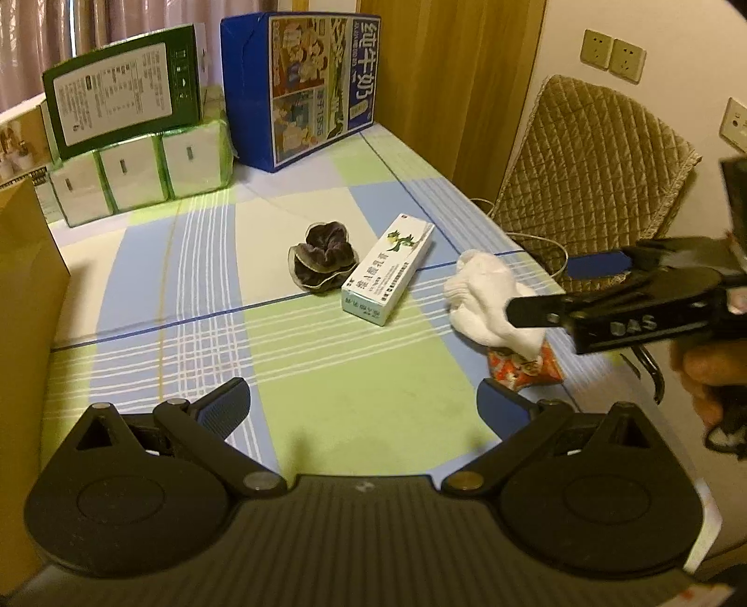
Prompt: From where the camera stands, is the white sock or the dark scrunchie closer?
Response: white sock

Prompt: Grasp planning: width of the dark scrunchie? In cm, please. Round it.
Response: 6

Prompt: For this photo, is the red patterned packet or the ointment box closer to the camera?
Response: red patterned packet

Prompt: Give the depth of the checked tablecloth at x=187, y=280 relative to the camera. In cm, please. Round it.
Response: 30

